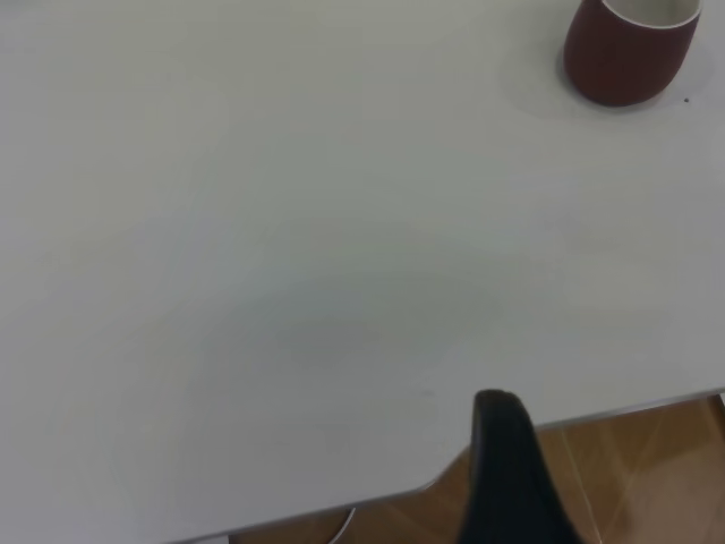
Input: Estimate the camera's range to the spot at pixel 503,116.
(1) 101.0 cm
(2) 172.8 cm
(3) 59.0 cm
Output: 3
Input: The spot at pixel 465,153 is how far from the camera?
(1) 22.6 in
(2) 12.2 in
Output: 1
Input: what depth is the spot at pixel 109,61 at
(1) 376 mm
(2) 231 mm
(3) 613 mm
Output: 3
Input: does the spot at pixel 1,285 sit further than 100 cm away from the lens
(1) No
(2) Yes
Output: 1
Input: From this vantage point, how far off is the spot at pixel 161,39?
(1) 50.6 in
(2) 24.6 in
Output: 2
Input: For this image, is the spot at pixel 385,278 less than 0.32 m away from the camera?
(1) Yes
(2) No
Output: 2
